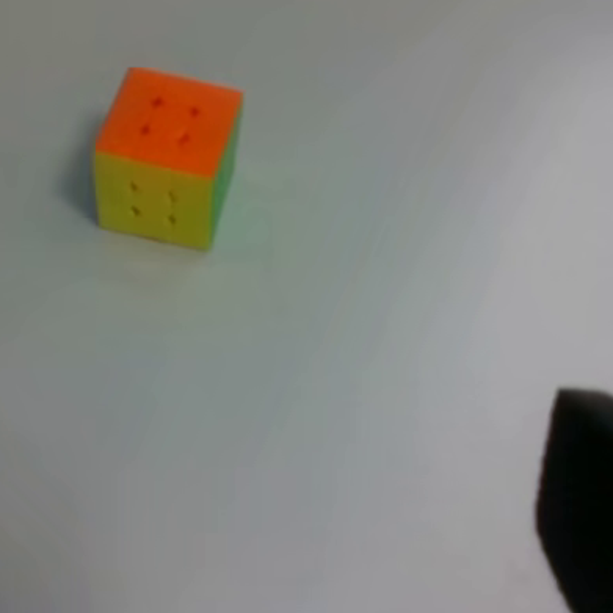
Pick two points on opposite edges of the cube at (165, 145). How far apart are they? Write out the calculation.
True span ≈ 7.3 cm
Edge pixels: (145, 237), (181, 76)
Span in the image = √((181 - 145)² + (237 - 76)²) = 165 px
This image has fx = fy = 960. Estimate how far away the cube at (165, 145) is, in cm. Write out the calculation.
Distance = focal length · true span / span in the image = 960 · 7.3 / 165 = 42.5 cm
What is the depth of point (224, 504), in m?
0.37
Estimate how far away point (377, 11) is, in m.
0.52
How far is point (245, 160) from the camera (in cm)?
46.0
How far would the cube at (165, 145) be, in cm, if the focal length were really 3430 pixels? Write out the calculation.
Distance = focal length · true span / span in the image = 3430 · 7.3 / 165 = 151.8 cm
